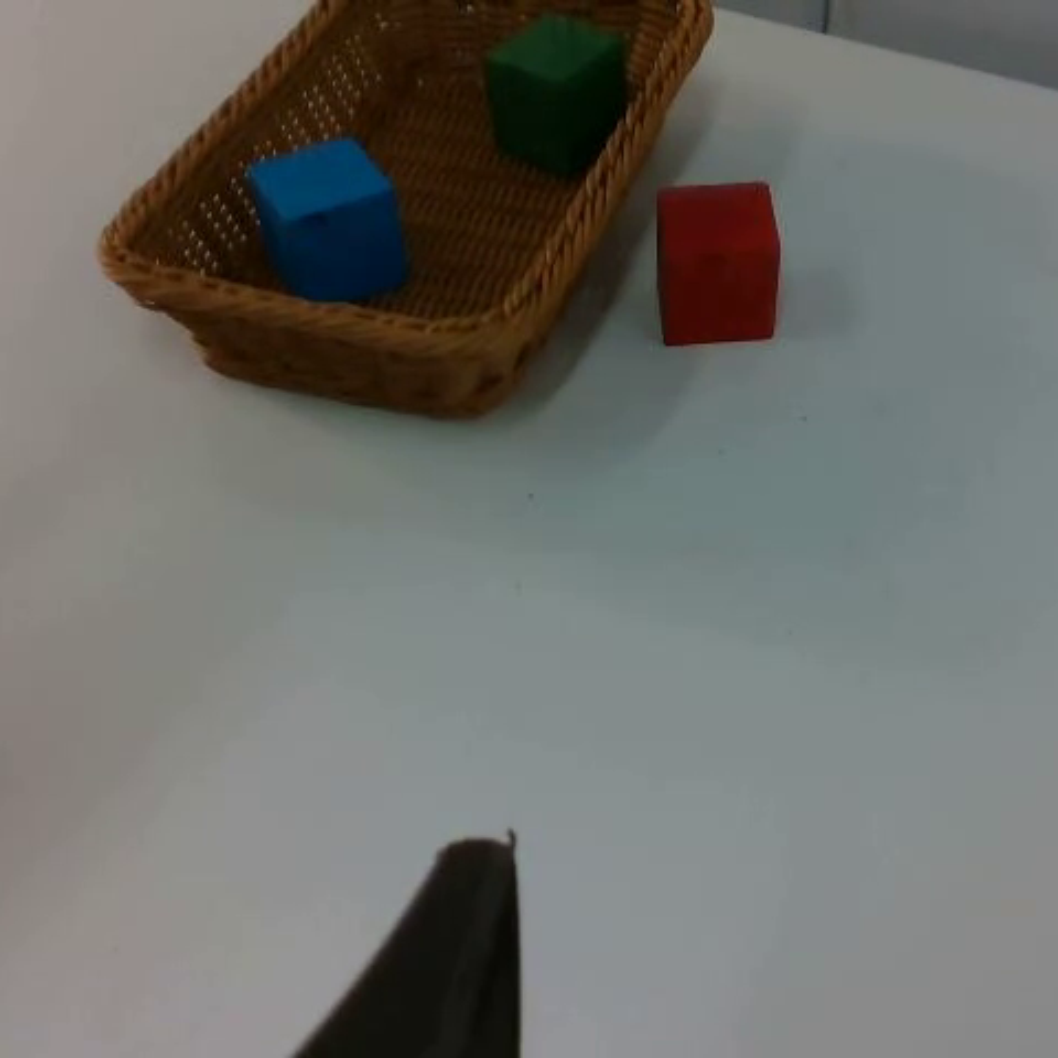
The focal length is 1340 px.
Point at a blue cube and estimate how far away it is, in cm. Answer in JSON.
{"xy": [329, 219], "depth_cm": 56.9}
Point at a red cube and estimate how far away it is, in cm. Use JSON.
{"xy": [717, 232], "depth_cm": 56.2}
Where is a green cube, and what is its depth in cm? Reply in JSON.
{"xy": [556, 78], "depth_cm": 62.3}
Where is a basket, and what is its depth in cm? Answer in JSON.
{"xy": [380, 71], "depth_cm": 70.8}
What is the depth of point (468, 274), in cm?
61.6
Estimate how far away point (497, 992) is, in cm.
9.5
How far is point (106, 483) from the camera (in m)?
0.555
